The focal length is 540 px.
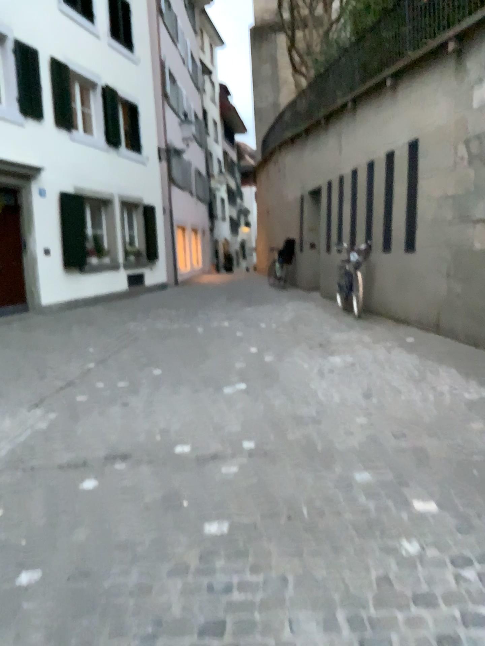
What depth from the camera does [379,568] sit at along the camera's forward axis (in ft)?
6.89

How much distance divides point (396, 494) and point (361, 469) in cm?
34

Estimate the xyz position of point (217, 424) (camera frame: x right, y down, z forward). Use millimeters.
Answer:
(-176, 789, 3971)

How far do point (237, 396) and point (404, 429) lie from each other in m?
1.56

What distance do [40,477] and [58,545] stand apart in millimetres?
906

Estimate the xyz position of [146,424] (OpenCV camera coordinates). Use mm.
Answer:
(-716, 816, 4105)

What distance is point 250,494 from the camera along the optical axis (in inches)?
111

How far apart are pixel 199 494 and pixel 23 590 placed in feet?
3.19

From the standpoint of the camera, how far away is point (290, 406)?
425 cm

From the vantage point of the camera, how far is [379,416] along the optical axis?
383 centimetres

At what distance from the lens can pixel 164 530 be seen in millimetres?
2525

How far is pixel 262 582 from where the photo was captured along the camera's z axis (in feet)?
6.78

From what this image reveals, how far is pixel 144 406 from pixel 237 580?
103 inches

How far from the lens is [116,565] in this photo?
2264mm

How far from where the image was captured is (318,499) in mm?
2697

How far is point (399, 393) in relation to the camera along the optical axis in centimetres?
430

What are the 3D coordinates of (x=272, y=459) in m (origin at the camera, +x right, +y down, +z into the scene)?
(0.19, 0.86, 3.25)
